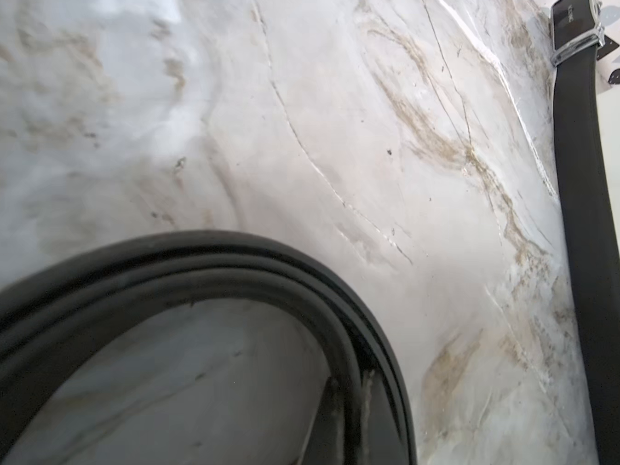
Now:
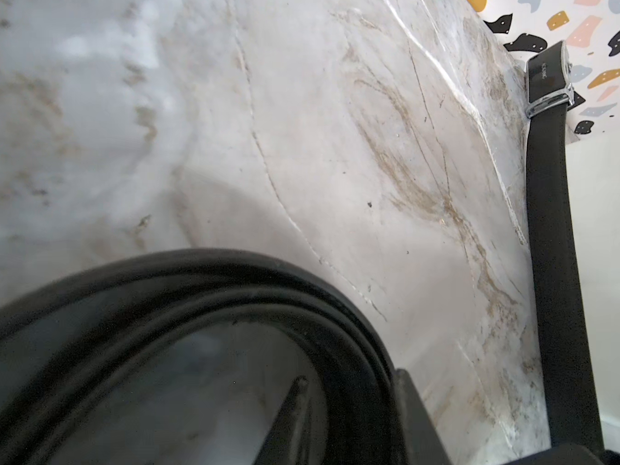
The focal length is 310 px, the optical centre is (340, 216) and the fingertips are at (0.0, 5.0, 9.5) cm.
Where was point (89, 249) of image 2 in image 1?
[136, 185]
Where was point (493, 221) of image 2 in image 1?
[519, 171]
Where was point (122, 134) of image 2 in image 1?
[155, 83]
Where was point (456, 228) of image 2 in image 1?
[479, 178]
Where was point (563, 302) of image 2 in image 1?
[597, 252]
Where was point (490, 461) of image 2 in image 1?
[524, 403]
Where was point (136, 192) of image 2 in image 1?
[171, 136]
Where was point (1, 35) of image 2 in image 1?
out of view
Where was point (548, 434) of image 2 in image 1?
[585, 384]
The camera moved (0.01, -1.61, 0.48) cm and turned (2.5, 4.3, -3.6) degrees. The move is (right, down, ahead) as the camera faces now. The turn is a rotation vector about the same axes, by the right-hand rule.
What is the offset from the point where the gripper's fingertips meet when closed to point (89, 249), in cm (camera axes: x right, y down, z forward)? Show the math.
Same point in image 1: (136, 185)
Lens distortion: small, but non-square pixels can throw off triangulation
Estimated depth ≈ 8.0 cm
Right of the camera = (x - centre x) · depth / focal length = (89 - 340) · 8.0 / 310 = -6.5 cm
Down from the camera = (y - centre y) · depth / focal length = (249 - 216) · 8.0 / 310 = 0.9 cm
From the fingertips = (right, down, depth) - fingertips = (-6.5, 0.9, 8.0) - (0.0, 5.0, 9.5) = (-6.5, -4.1, -1.5) cm
Would closing now pinch that exact spot? no
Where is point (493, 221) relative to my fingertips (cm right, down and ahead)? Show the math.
Same point in image 1: (519, 171)
Lens distortion: small, but non-square pixels can throw off triangulation
Estimated depth ≈ 23.0 cm
Right of the camera = (x - centre x) · depth / focal length = (493 - 340) · 23.0 / 310 = 11.4 cm
Down from the camera = (y - centre y) · depth / focal length = (221 - 216) · 23.0 / 310 = 0.4 cm
From the fingertips = (right, down, depth) - fingertips = (11.4, 0.4, 23.0) - (0.0, 5.0, 9.5) = (11.4, -4.6, 13.5) cm
Would closing now pinch that exact spot? no
